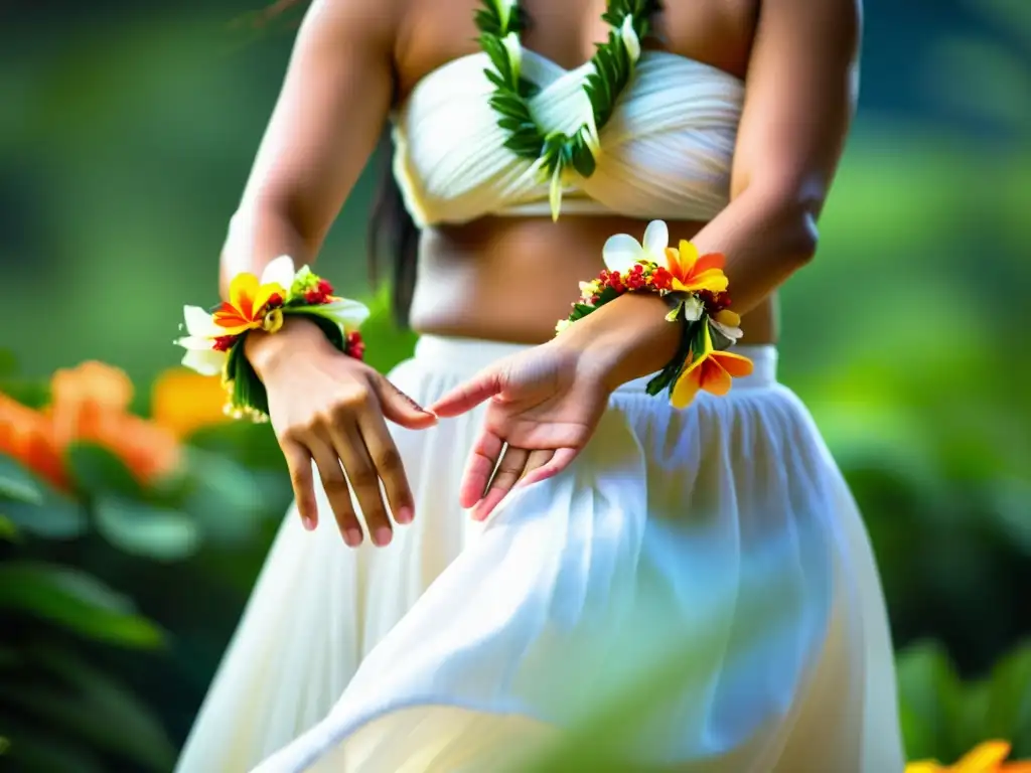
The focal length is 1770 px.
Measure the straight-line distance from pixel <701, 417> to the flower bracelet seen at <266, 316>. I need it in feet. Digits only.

1.2

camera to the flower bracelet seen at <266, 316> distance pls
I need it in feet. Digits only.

4.3

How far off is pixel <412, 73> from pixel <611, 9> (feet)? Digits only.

0.6

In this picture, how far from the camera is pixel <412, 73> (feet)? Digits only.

4.9

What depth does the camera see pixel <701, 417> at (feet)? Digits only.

4.7

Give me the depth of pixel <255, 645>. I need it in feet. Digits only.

4.8

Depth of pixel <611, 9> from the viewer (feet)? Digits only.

4.6

